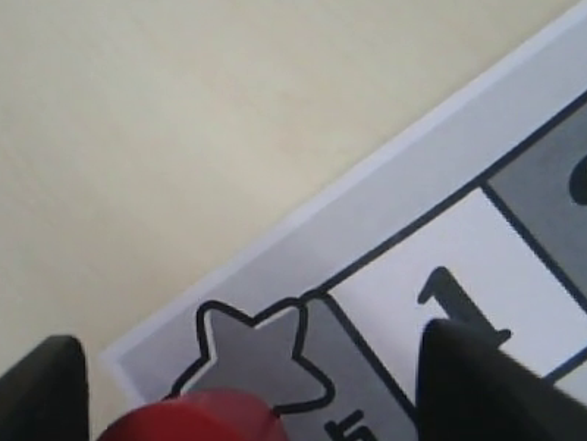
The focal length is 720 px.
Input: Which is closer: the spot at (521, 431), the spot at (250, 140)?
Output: The spot at (521, 431).
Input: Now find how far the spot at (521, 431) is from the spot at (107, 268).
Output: Roughly 12.6 cm.
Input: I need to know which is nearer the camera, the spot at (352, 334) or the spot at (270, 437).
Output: The spot at (270, 437).
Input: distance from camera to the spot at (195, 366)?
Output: Roughly 18.1 cm.
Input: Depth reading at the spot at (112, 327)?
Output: Roughly 18.4 cm.
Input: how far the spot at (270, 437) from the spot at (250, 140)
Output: Roughly 7.7 cm.
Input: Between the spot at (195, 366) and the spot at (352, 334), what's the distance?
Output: Roughly 4.0 cm.
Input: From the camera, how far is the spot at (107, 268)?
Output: Roughly 18.7 cm.
